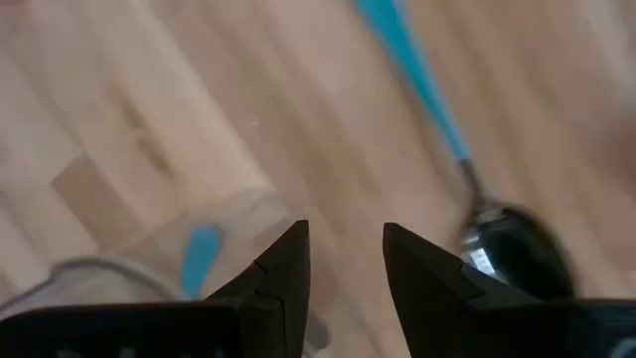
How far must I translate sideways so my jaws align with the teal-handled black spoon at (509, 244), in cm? Right 8.1 cm.
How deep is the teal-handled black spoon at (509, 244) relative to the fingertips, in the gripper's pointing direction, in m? 0.042 m.
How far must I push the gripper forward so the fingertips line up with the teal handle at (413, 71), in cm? 6.5 cm.
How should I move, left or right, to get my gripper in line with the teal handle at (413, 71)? Right.
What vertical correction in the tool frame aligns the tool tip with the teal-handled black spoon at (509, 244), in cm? Down 3.1 cm.
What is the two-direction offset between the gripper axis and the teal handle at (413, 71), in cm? Right 3.2 cm, up 5.0 cm.
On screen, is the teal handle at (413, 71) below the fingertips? No.
